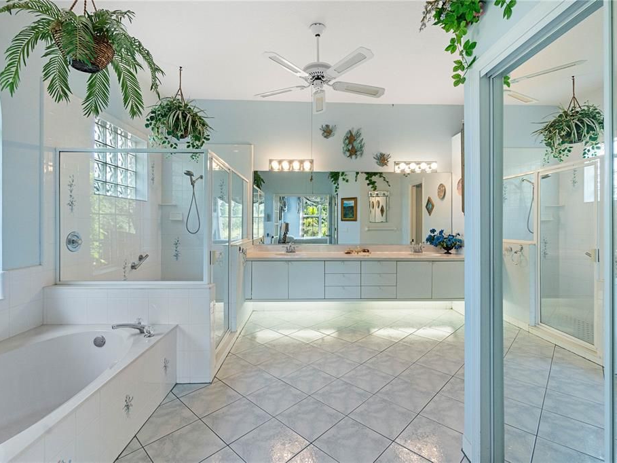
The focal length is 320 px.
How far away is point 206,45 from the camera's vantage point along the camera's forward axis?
2913 millimetres

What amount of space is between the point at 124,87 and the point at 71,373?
1.76 metres

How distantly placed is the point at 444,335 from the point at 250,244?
2486mm

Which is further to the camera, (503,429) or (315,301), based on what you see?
(315,301)

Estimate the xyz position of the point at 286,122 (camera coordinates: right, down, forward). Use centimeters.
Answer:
(-29, -146, 431)

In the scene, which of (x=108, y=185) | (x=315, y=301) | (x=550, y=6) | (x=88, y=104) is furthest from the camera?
(x=315, y=301)

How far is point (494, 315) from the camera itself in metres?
1.52

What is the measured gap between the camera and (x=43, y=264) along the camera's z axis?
7.43ft

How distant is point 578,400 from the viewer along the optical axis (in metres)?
1.11

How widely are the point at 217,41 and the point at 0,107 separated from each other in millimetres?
1679

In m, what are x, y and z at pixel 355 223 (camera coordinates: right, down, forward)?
(0.63, -0.11, 4.28)

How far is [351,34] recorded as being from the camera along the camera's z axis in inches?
107

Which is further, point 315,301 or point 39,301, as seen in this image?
point 315,301

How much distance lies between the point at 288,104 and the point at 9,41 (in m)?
2.85

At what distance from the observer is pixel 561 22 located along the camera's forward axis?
1.09 m

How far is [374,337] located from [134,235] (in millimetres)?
2471

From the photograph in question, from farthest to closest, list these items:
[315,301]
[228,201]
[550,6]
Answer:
[315,301], [228,201], [550,6]

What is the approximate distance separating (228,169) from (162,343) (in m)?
1.71

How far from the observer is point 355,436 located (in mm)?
1753

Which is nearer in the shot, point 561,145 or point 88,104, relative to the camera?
point 561,145

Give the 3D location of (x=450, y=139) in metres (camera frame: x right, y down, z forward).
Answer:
(1.96, -1.27, 4.42)

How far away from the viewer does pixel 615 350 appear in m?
0.94

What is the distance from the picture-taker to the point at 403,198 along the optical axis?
431 centimetres
